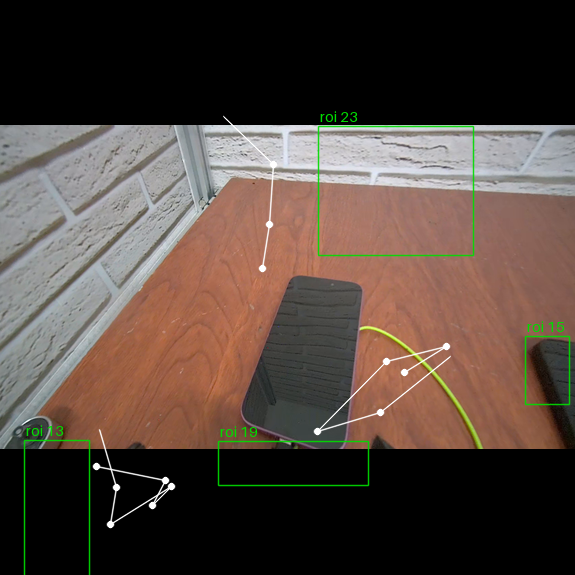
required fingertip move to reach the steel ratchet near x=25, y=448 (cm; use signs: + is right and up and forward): (-15.4, -4.9, 3.5)
